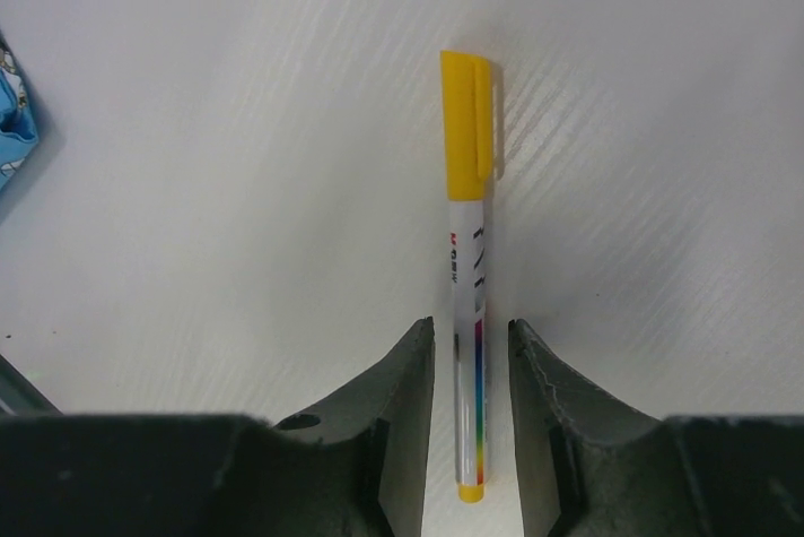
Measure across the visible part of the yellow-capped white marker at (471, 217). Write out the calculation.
True size ~ 13.9 cm
Edge pixels: (466, 54), (482, 500)
Size in pixels = sqrt((482 - 466)**2 + (500 - 54)**2) = 446 px
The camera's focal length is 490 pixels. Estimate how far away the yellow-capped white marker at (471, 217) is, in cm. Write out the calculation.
Depth = focal length * true size / size in pixels = 490 * 13.9 / 446 = 15.3 cm
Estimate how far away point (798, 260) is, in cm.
12.4
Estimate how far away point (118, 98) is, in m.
0.187
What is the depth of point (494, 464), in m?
0.166
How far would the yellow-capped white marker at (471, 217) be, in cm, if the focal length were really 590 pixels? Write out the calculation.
Depth = focal length * true size / size in pixels = 590 * 13.9 / 446 = 18.4 cm
